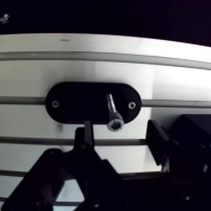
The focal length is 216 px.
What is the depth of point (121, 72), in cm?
23.0
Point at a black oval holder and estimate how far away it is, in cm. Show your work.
Position in the image: (93, 103)
Opposite edges: (45, 103), (141, 103)
Span in the image = 141 - 45 = 96 px
True span ≈ 10.4 cm
Distance = focal length · true span / span in the image = 216 · 10.4 / 96 = 23.4 cm
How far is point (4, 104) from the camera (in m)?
0.24
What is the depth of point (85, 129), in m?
0.16
